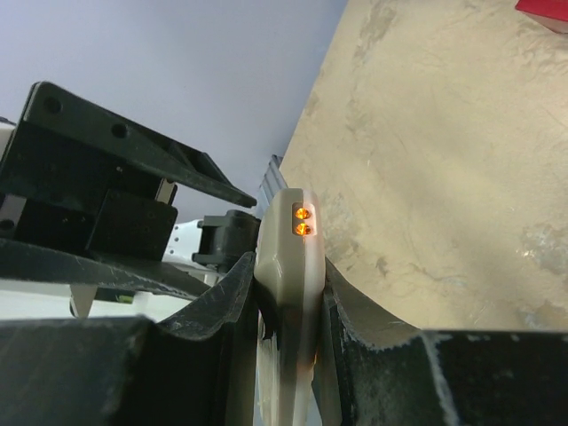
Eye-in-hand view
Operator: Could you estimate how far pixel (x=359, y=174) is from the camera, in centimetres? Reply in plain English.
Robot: Along the camera's viewing axis, pixel (x=359, y=174) is 44.6 cm out.
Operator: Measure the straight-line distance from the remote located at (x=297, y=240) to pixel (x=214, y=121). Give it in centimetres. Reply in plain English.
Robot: Between the remote located at (x=297, y=240) and pixel (x=214, y=121), the distance is 61.9 cm.
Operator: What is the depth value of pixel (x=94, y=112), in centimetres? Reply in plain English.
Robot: From the lens, pixel (x=94, y=112) is about 17.9 cm away.
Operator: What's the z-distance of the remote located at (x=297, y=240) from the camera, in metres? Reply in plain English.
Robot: From the lens, the remote located at (x=297, y=240) is about 0.107 m away.
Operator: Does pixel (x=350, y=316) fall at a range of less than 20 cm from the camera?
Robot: yep
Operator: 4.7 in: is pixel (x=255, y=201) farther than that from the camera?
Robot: yep
